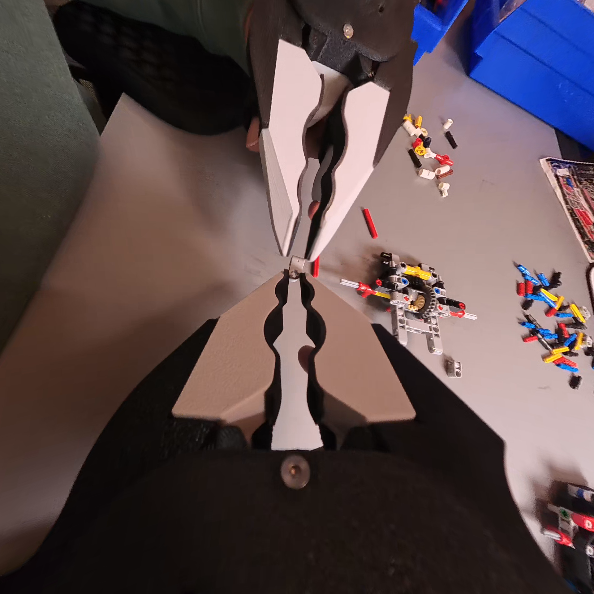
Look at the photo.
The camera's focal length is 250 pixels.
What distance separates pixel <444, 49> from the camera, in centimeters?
approximately 37.7 cm
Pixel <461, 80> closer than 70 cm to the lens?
yes
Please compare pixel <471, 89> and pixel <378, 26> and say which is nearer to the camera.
pixel <378, 26>
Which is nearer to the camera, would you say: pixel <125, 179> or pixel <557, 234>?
pixel <125, 179>
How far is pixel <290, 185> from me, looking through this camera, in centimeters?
approximately 13.2 cm
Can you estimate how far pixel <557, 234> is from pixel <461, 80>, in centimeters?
approximately 26.0 cm
